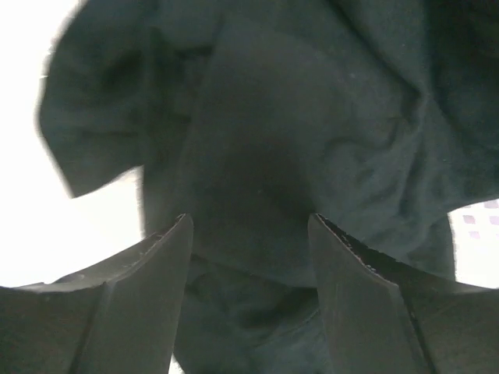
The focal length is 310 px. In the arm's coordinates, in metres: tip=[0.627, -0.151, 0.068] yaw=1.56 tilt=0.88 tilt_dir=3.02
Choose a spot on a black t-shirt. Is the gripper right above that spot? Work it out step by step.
Black t-shirt: pixel (312, 117)
Spot straight below the gripper: (246, 225)
Offset right in the picture ≈ 0.025 m
Offset up in the picture ≈ 0.049 m
Picture right, in the arm's axes = (cos(yaw), sin(yaw)) = (cos(1.56), sin(1.56)) = (0.011, 1.000)
Picture up, in the arm's axes = (-sin(yaw), cos(yaw)) = (-1.000, 0.011)
Move = offset right · picture right + offset up · picture up = 0.025 · (0.011, 1.000) + 0.049 · (-1.000, 0.011) = (-0.049, 0.026) m
Goal = tip + move = (0.627, -0.151) + (-0.049, 0.026) = (0.578, -0.125) m
Distance to move = √((-0.049)² + 0.026²) = 0.055 m
Lined up (within 0.02 m)? 0.055 ≥ 0.02, so no
